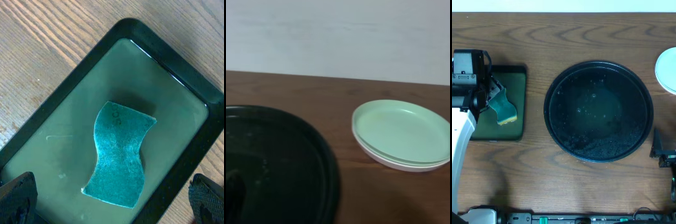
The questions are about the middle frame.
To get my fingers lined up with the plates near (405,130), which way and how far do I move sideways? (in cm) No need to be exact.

12 centimetres right

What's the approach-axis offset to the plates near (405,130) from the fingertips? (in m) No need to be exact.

around 0.27 metres

